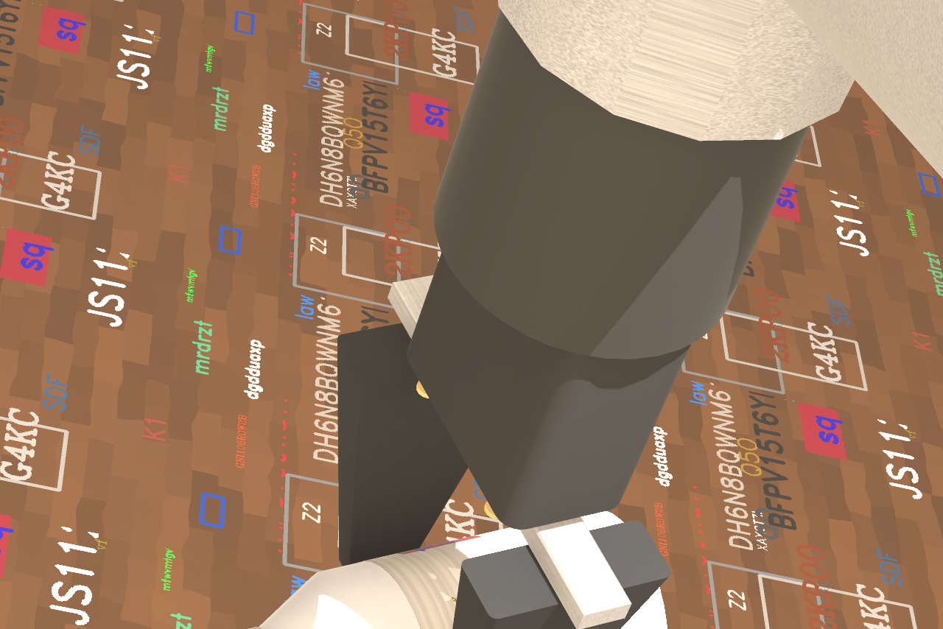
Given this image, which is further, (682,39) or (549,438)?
(549,438)

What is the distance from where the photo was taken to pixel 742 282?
9.388 ft

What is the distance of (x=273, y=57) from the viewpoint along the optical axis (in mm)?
2929

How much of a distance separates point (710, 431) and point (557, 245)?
6.946 ft

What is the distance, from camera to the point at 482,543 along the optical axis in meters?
0.693

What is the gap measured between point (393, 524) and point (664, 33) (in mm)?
210

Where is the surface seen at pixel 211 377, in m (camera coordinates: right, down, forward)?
(-0.218, 0.053, 2.516)

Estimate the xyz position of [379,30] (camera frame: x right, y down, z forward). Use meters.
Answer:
(-0.093, -0.287, 3.026)

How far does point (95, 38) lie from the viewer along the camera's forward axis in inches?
112.75

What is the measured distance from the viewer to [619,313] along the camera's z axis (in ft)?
1.854

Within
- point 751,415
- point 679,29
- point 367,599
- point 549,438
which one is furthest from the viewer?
point 751,415

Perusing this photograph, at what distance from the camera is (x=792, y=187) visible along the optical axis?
118.98 inches

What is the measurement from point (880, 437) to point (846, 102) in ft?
1.876

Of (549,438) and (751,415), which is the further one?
(751,415)

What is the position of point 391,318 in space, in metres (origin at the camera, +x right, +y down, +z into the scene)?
(-0.071, 0.004, 2.653)

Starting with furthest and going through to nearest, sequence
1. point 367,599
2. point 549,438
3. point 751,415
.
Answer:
1. point 751,415
2. point 367,599
3. point 549,438

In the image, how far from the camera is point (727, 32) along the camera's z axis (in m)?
0.509

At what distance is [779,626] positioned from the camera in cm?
247.8

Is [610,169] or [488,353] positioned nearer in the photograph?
[610,169]

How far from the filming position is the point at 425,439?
670mm

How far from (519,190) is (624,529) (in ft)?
0.357

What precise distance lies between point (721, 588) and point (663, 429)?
0.653ft

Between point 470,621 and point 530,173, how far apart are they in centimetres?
11.6
